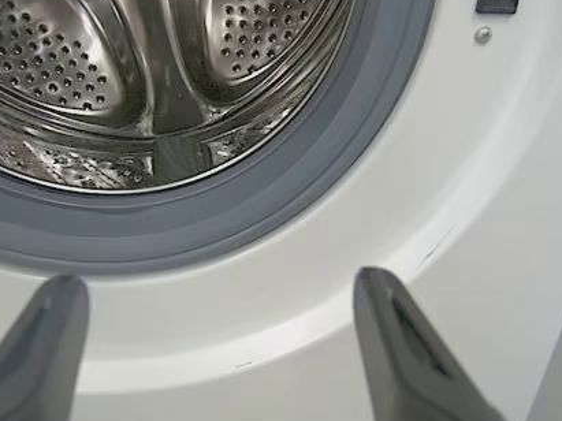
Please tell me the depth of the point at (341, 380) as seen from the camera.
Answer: 45 cm.
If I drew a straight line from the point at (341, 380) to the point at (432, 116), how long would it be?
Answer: 18 cm.
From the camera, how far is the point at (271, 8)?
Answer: 63 cm.
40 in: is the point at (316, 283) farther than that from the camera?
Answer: No.
